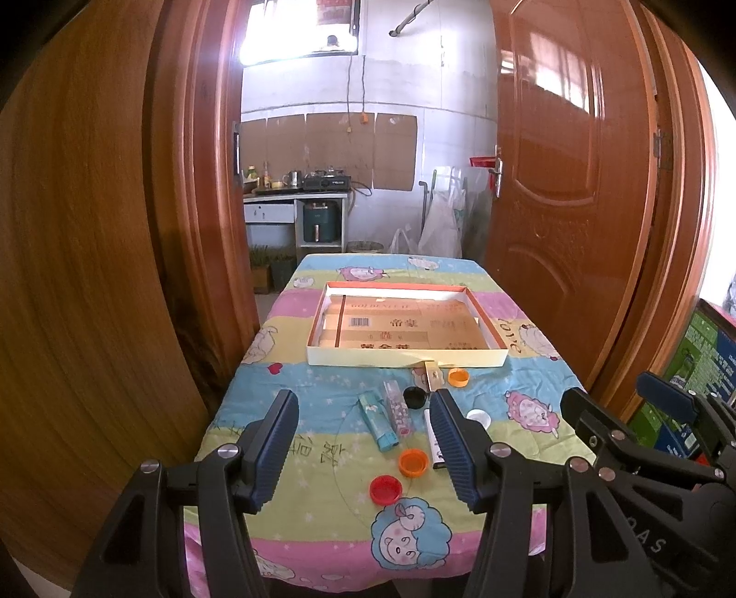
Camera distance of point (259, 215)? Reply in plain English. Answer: I'd say 173.8cm.
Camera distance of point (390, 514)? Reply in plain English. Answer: I'd say 21.7cm.
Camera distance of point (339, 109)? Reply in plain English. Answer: I'd say 178.8cm.
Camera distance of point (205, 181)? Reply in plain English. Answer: I'd say 27.4cm.
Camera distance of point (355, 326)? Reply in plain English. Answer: I'd say 48.7cm.
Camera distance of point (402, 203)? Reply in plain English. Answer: I'd say 217.2cm.
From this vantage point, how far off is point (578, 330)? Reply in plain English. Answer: I'd say 63.8cm.
